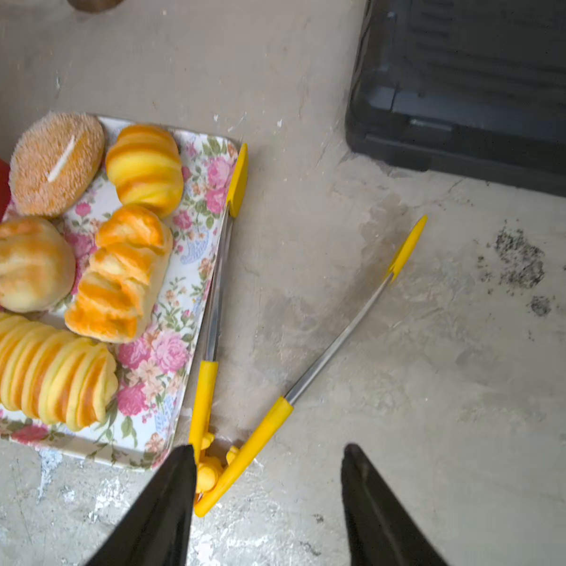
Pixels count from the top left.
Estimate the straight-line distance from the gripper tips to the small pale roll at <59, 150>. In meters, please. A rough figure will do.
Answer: The fingertips are 0.32 meters from the small pale roll at <59, 150>.
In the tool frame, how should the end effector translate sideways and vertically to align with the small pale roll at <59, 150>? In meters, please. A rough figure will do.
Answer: To center the small pale roll at <59, 150> on the tool axis, the gripper moves 0.19 meters left and 0.06 meters up.
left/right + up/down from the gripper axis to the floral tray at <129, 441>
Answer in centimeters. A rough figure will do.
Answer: To center the floral tray at <129, 441> on the tool axis, the gripper moves 12 centimeters left and 15 centimeters down.
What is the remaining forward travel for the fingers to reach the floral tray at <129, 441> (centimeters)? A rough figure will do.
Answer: Roughly 12 centimeters.
